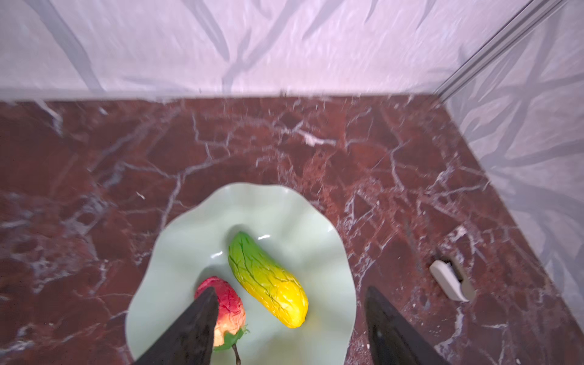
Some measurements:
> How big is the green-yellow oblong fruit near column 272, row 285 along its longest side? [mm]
118 millimeters
